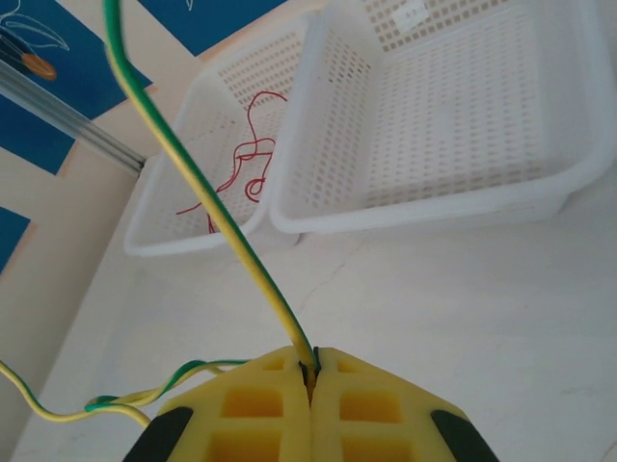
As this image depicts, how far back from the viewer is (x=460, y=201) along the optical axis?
24.6 cm

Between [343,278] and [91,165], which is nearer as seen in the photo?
[343,278]

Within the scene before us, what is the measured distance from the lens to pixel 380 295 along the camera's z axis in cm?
36.7

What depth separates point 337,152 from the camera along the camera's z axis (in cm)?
42.7

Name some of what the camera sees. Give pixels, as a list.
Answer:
- cable [198, 188]

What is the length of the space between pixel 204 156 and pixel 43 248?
435mm

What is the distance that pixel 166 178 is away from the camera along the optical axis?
0.563 meters

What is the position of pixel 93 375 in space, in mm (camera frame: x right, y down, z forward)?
(-340, 232, 600)

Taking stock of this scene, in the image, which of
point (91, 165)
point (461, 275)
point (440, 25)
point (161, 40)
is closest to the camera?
point (461, 275)

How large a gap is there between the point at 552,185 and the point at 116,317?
2.154ft

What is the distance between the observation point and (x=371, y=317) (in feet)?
1.187

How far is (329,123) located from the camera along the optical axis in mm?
430

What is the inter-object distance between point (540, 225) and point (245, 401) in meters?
0.315

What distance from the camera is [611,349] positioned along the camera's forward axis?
24.8 centimetres

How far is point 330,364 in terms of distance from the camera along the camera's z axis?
0.081 metres

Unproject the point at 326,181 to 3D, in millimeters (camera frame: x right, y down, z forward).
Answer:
(21, -53, 405)

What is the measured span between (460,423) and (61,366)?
805mm
